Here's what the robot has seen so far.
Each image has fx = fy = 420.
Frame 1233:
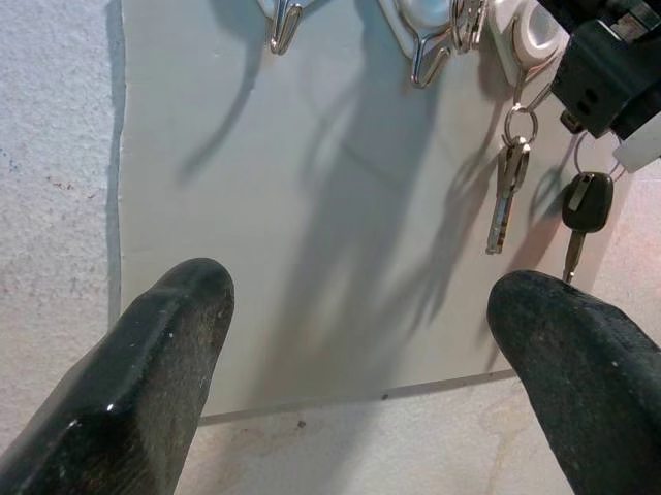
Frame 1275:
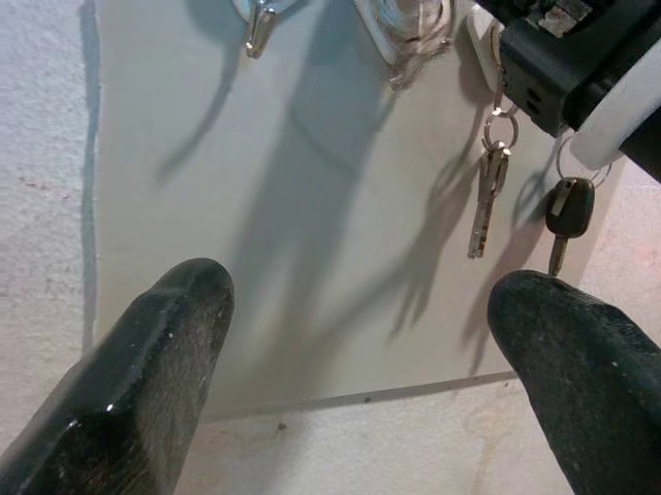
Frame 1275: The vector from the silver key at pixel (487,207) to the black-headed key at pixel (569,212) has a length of 0.060 m.
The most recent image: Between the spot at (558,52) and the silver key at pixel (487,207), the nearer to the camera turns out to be the spot at (558,52).
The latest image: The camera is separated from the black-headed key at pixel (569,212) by 0.239 m.
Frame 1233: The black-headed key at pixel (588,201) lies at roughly 0.239 m from the camera.
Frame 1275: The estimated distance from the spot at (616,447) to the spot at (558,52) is 0.095 m.
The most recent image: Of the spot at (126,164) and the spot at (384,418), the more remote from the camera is the spot at (384,418).
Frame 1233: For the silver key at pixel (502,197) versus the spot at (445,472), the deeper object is the spot at (445,472).
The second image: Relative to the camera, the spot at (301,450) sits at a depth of 0.255 m.
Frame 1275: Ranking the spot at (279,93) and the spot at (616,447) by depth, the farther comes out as the spot at (279,93).
